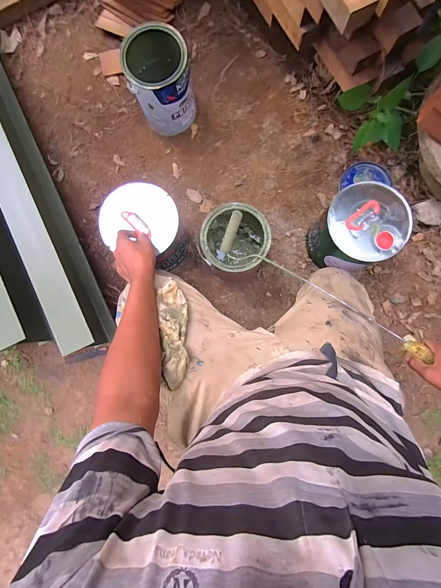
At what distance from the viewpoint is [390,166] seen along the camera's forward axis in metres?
0.801

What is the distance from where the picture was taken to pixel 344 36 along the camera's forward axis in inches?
26.72

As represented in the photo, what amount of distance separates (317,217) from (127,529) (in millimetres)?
826

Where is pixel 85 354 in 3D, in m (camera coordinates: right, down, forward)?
(-0.413, 0.186, 0.827)

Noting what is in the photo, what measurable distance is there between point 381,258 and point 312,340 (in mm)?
262

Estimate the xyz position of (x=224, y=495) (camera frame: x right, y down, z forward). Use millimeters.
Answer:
(3, 163, 219)

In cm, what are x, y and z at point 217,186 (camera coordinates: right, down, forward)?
(-0.9, -33.0, 83.1)

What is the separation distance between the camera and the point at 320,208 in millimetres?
823

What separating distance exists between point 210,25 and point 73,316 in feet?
3.284

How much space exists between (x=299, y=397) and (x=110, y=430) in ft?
0.761

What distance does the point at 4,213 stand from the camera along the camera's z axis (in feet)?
2.018

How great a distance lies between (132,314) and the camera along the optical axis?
17.79 inches

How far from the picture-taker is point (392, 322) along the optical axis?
0.793m

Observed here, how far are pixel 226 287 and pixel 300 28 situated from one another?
692 mm

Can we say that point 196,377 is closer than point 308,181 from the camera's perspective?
Yes

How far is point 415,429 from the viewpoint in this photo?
0.778 m

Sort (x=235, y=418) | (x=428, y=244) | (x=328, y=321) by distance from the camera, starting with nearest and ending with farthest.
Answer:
1. (x=235, y=418)
2. (x=328, y=321)
3. (x=428, y=244)

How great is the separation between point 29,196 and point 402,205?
849mm

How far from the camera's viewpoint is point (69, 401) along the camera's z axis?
80.7 centimetres

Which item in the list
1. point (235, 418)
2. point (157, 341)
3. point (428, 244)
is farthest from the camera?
point (428, 244)

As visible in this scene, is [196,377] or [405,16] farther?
[405,16]

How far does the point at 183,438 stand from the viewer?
0.469 meters

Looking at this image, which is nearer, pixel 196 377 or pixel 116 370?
pixel 116 370
